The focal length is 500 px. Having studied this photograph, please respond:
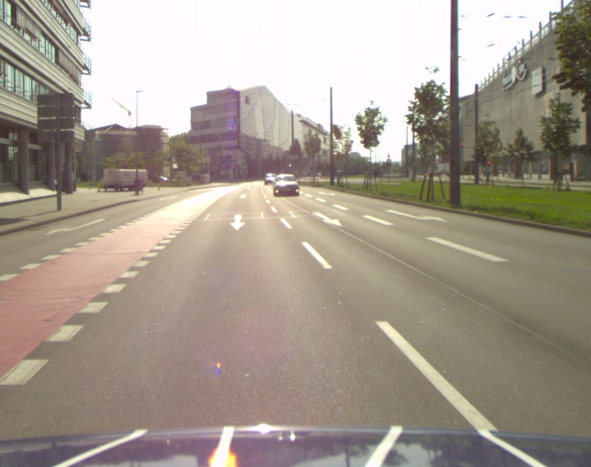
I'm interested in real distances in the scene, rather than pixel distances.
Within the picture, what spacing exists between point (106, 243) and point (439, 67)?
16931mm

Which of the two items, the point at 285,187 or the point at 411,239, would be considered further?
the point at 285,187

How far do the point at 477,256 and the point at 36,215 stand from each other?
56.0ft

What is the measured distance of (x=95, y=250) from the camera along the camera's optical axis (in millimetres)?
11200

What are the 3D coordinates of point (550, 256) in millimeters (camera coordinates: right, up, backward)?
(4398, -334, -9621)

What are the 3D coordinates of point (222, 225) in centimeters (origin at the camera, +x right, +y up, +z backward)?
(-251, 29, -1620)

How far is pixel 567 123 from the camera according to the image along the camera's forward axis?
3438 cm

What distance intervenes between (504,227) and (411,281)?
7419 millimetres

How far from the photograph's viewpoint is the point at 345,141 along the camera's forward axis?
4519 cm

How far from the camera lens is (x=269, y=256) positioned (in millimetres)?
10099

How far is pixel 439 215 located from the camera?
17.4 m

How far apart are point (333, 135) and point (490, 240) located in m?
38.0

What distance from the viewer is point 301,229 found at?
1460cm

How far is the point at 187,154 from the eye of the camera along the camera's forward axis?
2567 inches

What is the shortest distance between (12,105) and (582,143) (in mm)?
55094

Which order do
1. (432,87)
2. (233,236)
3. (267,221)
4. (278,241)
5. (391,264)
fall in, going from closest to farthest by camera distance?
(391,264)
(278,241)
(233,236)
(267,221)
(432,87)

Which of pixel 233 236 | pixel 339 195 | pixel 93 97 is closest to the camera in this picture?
pixel 233 236

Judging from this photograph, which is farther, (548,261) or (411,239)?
(411,239)

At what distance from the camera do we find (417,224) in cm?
1501

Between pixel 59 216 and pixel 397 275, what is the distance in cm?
1584

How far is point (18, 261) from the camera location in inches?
390

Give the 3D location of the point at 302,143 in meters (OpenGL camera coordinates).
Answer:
(0.42, 12.46, -68.03)

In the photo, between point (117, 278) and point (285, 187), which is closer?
point (117, 278)
